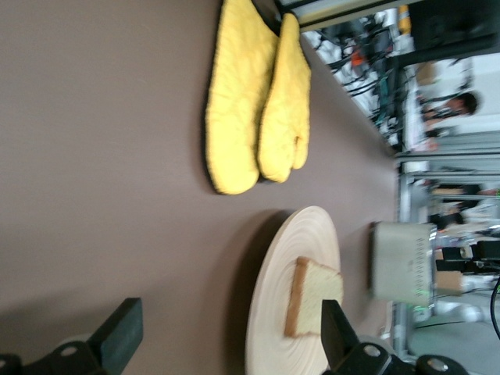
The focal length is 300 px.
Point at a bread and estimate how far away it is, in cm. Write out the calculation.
Pixel: (316, 283)
Edges: (310, 333), (321, 265)
Size in pixels = √((321 − 310)² + (333 − 265)²) = 69 px
Actual size ≈ 10.2 cm
Distance = focal length × actual size / size in pixels = 300 × 10.2 / 69 = 44.3 cm
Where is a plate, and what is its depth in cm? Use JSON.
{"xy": [308, 234], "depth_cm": 46.7}
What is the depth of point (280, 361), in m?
0.408
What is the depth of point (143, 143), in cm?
24.7
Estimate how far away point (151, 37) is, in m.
0.251
